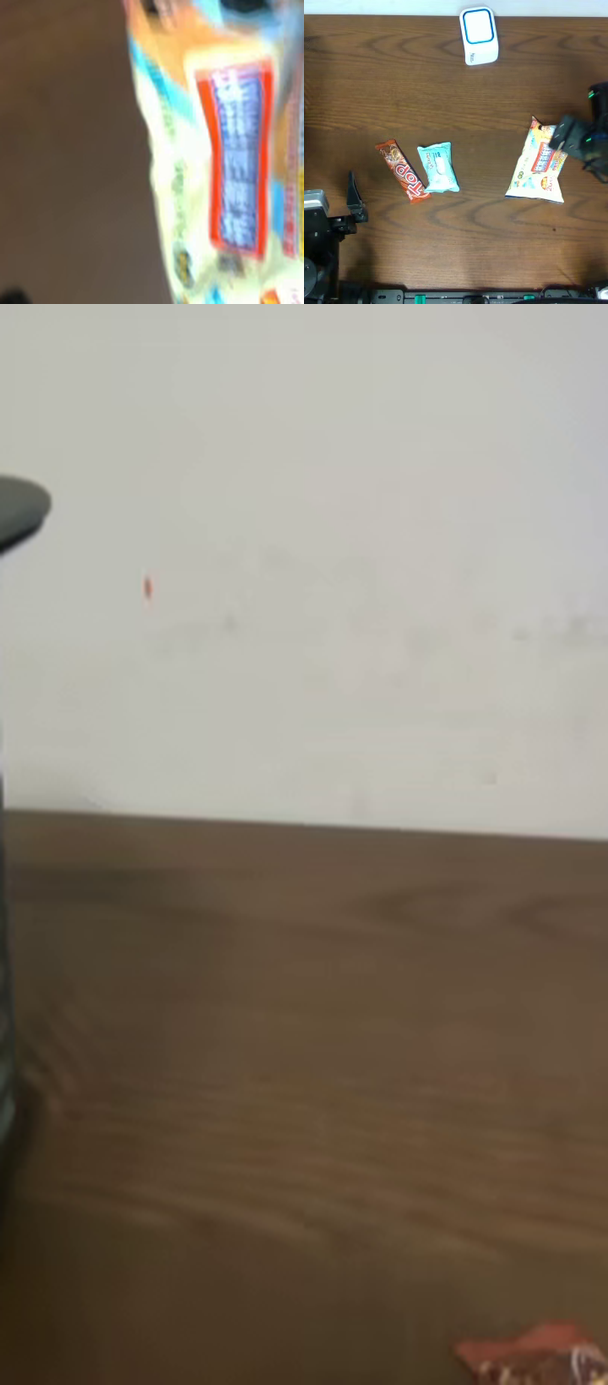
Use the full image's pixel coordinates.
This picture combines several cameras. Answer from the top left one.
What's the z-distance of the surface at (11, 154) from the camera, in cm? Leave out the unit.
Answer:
32.8
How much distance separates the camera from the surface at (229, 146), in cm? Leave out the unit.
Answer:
23.1
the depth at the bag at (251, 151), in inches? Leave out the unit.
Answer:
8.5
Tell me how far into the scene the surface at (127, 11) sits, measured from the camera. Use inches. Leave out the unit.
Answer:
9.4
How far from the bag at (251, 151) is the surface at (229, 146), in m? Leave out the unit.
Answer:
0.016
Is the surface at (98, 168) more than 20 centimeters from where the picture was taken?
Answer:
Yes.
